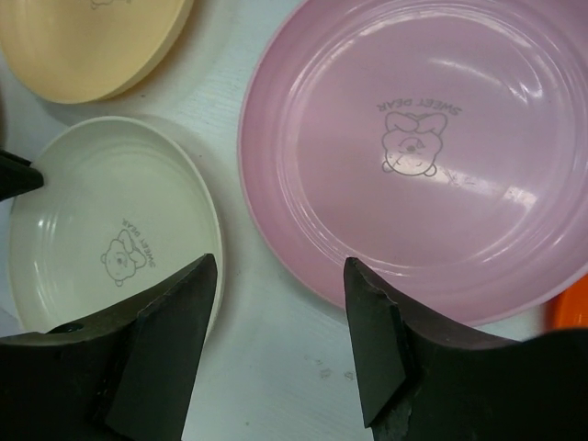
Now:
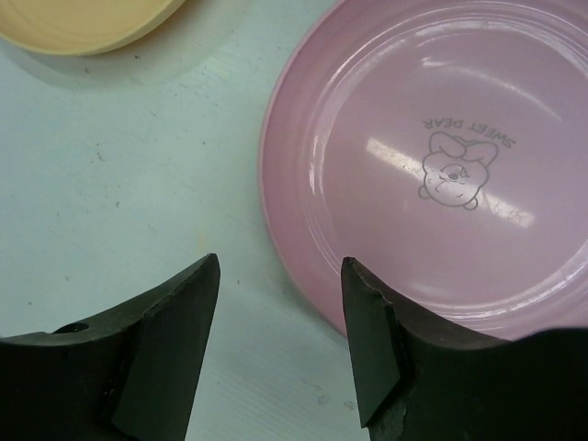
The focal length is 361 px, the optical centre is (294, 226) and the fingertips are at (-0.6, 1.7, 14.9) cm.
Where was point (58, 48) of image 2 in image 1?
[82, 97]
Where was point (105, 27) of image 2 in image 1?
[117, 75]
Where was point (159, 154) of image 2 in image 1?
[165, 174]
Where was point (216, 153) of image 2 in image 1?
[210, 164]
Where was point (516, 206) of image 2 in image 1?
[472, 169]
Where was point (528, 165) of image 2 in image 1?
[476, 129]
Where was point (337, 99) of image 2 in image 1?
[303, 99]
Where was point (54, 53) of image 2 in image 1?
[78, 101]
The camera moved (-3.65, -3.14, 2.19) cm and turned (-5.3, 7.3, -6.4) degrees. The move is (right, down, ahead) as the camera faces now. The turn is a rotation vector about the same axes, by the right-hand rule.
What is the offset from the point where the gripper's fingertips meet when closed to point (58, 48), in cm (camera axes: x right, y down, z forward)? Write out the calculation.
Match in image 1: (82, 97)
Lens distortion: small
Without the rotation = (82, 97) rotated by (5.3, -7.3, 6.4) degrees = (24, 15)
Disparity in x = 24 − 58 = -34 px
Pixels from centre = 24 − 294 = -270 px
Depth = (focal length × move right − pixels from centre × move ahead) ÷ disparity = (361 × (-3.65) − (-270) × 2.19) ÷ (-34) = (-1317.65 − (-591.3)) ÷ (-34) = -726.35 ÷ (-34) = 21.4 cm
Right of the camera ≈ -14.2 cm
Down from the camera ≈ -10.7 cm
Offset = (right, down, depth) − fingertips = (-14.2, -10.7, 21.4) − (-0.6, 1.7, 14.9) = (-13.6, -12.4, 6.5) cm
Is that point where the fingertips would close? no
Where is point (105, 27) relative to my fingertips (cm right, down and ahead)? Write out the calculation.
Match in image 1: (117, 75)
Lens distortion: small
Without the rotation = (117, 75) rotated by (5.3, -7.3, 6.4) degrees = (68, -4)
Disparity in x = 68 − 105 = -37 px
Pixels from centre = 68 − 294 = -226 px
Depth = (focal length × move right − pixels from centre × move ahead) ÷ disparity = (361 × (-3.65) − (-226) × 2.19) ÷ (-37) = (-1317.65 − (-494.94)) ÷ (-37) = -822.71 ÷ (-37) = 22.2 cm
Right of the camera ≈ -11.8 cm
Down from the camera ≈ -12.4 cm
Offset = (right, down, depth) − fingertips = (-11.8, -12.4, 22.2) − (-0.6, 1.7, 14.9) = (-11.2, -14.1, 7.3) cm
Is that point where the fingertips would close? no
